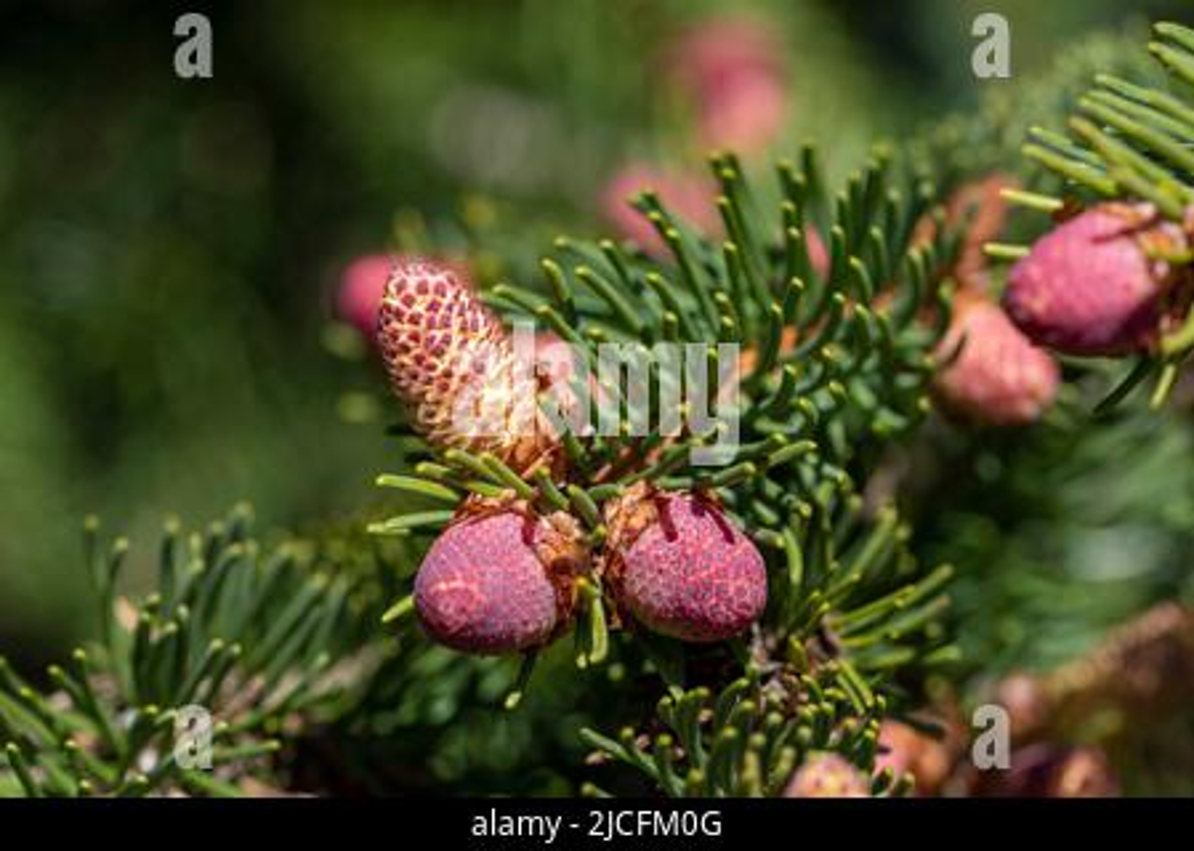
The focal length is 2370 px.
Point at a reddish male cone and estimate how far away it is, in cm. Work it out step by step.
Pixel: (458, 365)
Edge pixels: (392, 272), (525, 466)
Span in the image = √((525 − 392)² + (466 − 272)²) = 235 px
True span ≈ 2.0 cm
Depth = focal length × true span / span in the image = 2370 × 2.0 / 235 = 20.2 cm
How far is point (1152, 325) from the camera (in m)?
0.192
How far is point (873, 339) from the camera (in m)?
0.215
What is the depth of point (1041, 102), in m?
0.255
